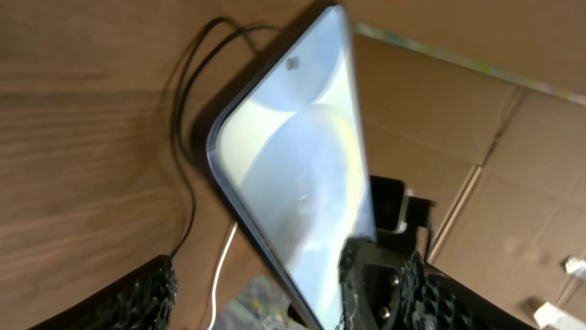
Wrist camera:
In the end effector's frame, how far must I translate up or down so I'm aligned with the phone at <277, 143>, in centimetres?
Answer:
up: 3.9 centimetres
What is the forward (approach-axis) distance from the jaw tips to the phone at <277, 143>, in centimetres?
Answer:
1.1 centimetres
